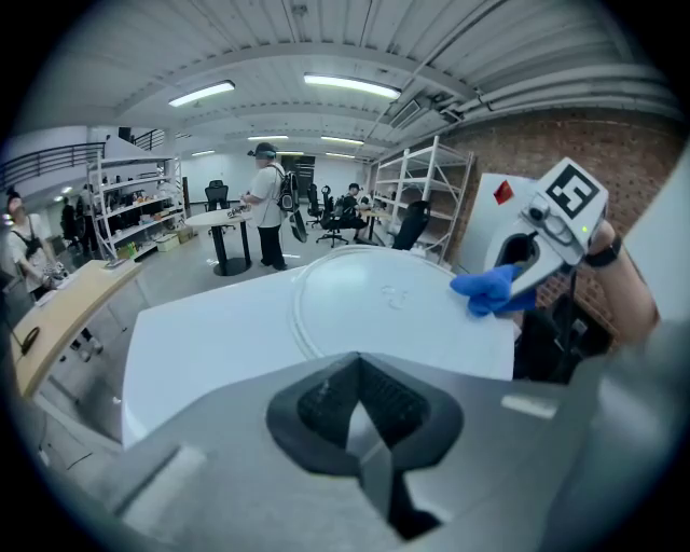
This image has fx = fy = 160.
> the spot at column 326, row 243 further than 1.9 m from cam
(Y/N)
Y
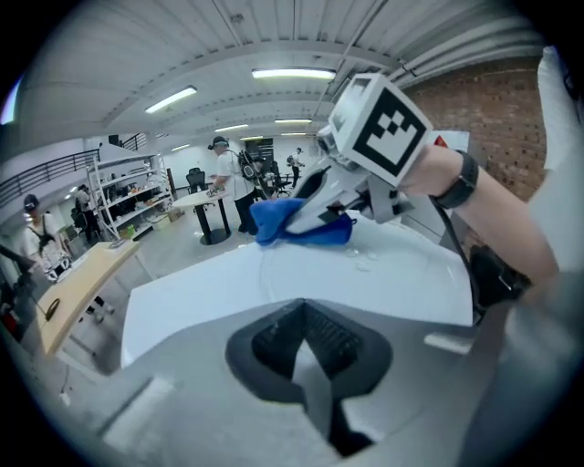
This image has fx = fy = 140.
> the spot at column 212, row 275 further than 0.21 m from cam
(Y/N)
N
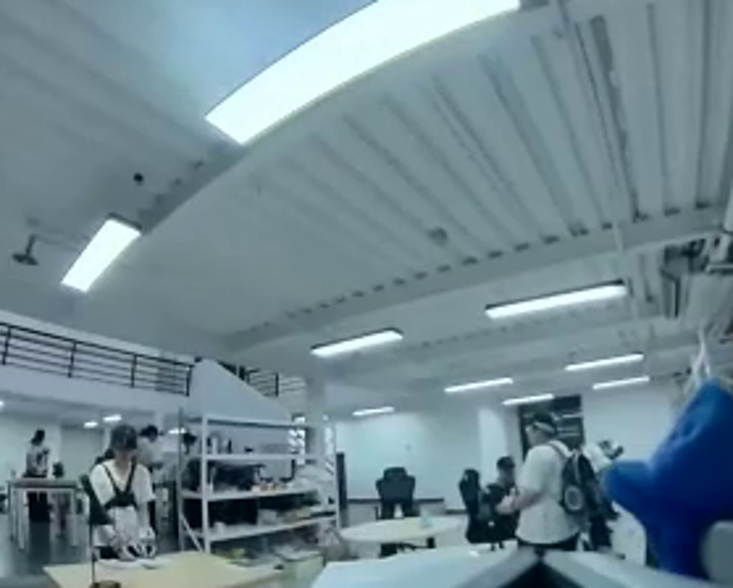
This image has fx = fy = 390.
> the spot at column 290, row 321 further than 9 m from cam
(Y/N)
N
